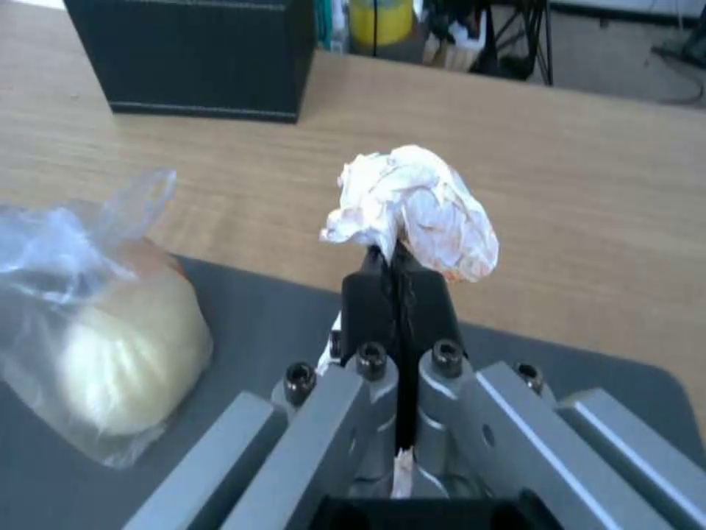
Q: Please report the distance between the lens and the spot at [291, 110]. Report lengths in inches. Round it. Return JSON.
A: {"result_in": 14}
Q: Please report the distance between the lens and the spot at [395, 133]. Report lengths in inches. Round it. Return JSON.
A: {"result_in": 14}
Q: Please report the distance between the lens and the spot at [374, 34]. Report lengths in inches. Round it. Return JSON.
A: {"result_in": 26}
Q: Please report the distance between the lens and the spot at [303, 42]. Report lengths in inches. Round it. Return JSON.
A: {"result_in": 14}
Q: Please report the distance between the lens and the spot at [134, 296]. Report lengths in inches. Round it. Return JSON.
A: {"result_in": 8}
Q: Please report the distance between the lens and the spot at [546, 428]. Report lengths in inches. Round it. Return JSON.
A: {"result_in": 3}
